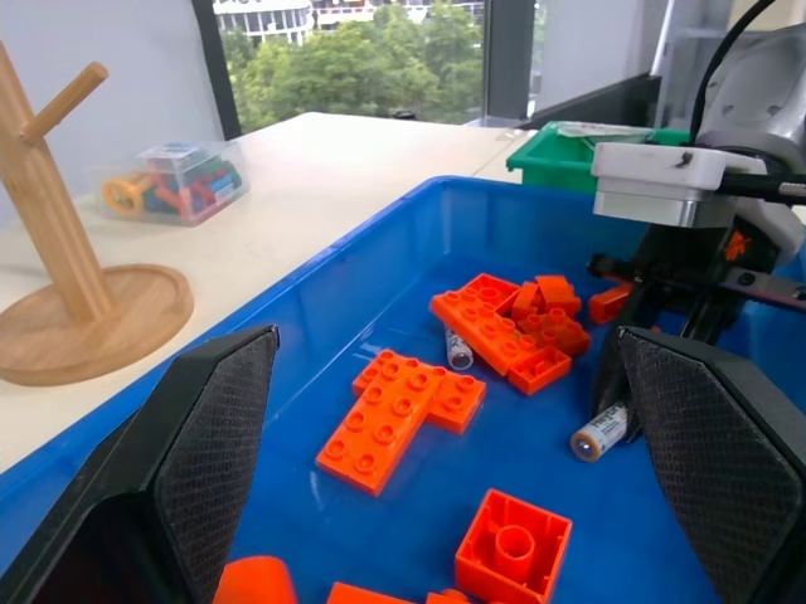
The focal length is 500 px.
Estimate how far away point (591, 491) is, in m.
0.20
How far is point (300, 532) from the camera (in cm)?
19.4
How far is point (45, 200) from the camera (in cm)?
28.4
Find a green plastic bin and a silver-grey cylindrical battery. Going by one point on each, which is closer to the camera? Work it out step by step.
Green plastic bin: at (556, 173), depth: about 33.5 cm
Silver-grey cylindrical battery: at (592, 441), depth: about 20.5 cm
Compare the depths: 20.5 < 33.5
Closer to the camera: silver-grey cylindrical battery
